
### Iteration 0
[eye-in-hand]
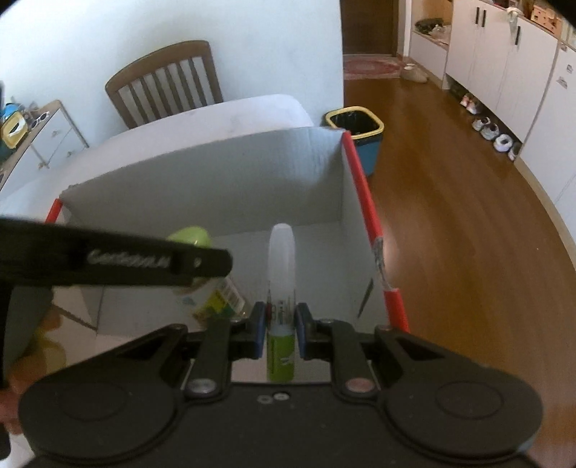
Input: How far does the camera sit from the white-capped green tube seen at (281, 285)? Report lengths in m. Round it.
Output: 0.13 m
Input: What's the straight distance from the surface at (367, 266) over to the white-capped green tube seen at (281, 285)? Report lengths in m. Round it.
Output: 0.06 m
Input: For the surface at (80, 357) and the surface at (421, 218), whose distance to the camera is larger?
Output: the surface at (421, 218)
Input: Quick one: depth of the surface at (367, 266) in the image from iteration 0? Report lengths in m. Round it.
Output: 0.15 m
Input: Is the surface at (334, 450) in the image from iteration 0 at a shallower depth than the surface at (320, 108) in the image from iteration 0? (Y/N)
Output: Y

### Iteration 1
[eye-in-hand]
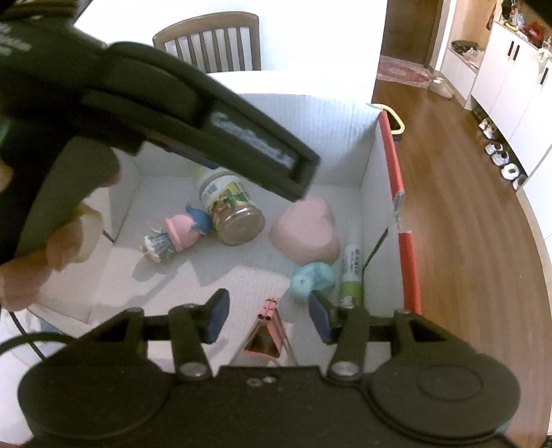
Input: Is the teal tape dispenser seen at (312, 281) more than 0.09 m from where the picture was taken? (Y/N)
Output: Y
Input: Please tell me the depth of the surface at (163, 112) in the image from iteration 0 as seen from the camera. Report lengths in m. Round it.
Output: 0.99 m

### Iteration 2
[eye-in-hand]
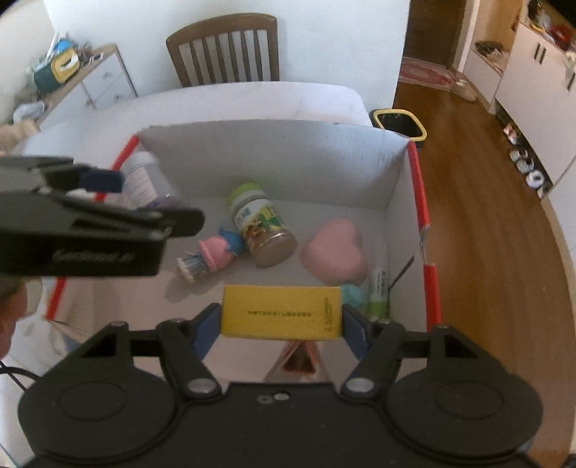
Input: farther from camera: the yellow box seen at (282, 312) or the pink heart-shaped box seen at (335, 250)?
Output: the pink heart-shaped box
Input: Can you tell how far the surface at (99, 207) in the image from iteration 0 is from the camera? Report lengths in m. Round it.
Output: 0.22 m

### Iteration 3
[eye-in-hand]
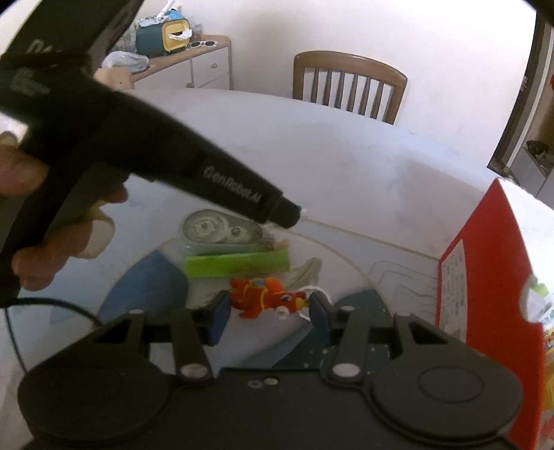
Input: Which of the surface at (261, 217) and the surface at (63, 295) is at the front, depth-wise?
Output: the surface at (261, 217)
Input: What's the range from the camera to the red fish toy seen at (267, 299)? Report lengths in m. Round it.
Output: 0.14 m
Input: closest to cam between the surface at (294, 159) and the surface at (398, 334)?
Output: the surface at (398, 334)
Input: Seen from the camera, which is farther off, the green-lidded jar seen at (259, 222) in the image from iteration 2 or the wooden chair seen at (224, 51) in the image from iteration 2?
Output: the wooden chair
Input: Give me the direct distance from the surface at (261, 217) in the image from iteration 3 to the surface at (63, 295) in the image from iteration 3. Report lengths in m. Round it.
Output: 0.21 m
